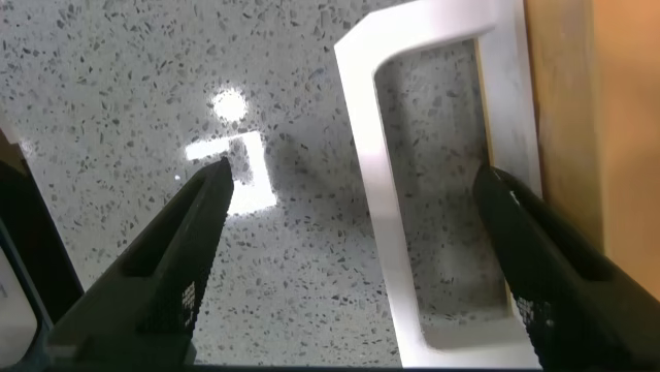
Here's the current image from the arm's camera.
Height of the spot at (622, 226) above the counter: 0.067 metres
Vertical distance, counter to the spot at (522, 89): 0.040 metres
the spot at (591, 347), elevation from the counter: 0.099 metres
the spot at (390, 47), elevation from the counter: 0.036 metres
